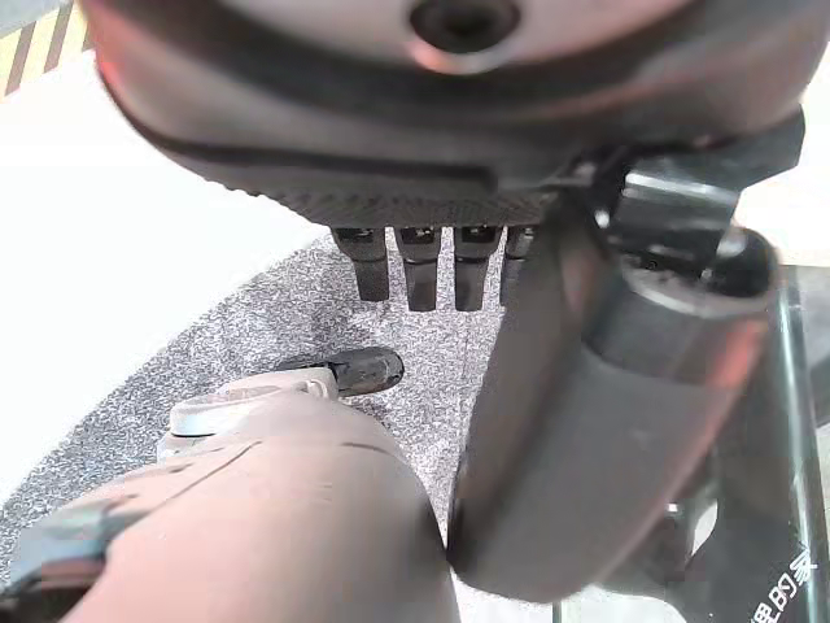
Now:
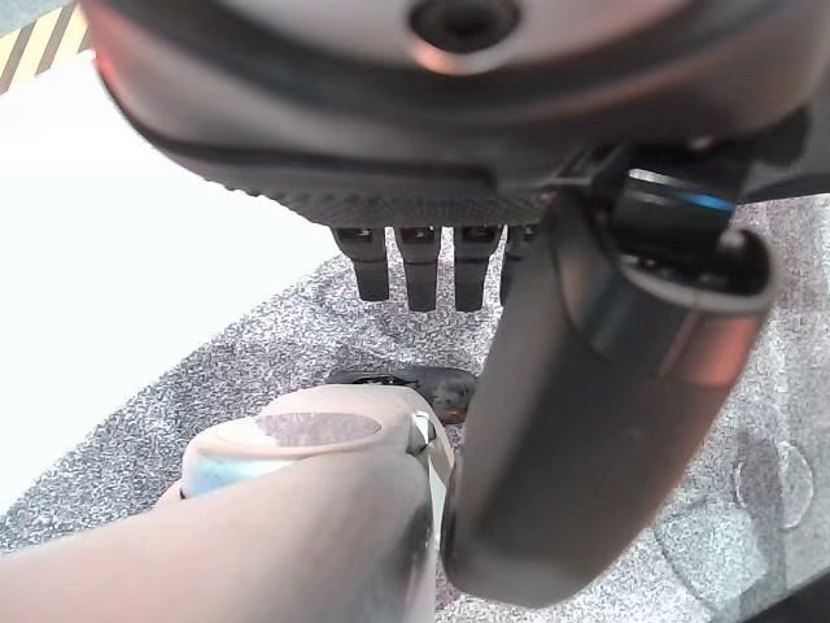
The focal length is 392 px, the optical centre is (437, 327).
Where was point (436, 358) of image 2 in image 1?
[363, 344]
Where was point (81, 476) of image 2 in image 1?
[67, 469]
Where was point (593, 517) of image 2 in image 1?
on the gripper
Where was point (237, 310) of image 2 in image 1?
[188, 318]
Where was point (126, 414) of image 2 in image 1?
[100, 414]
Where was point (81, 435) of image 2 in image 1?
[63, 434]
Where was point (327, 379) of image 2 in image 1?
[273, 369]
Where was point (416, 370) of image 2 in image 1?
[347, 355]
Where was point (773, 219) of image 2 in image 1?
hidden
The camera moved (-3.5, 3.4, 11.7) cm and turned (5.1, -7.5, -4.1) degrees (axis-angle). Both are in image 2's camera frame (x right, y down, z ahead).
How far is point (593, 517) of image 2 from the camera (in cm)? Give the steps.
Same point in image 1: it moves with the camera, so can't triangulate
Depth by eye ≈ 7.1 cm
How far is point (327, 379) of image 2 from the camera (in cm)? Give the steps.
Same point in image 1: (273, 369)
Lens distortion: small
With the camera's turn undone = (273, 369) rotated by (-5.1, 7.5, 4.1) degrees = (325, 392)
Disparity in y = 392 - 379 = 13 px
Pixels from centre = 392 - 327 = 65 px
Depth = (focal length * move down - pixels from centre * move ahead) / disparity = (392 * 3.4 - 65 * 11.7) / 13 = (1332.8 - 760.5) / 13 = 572.3 / 13 = 44.0 cm
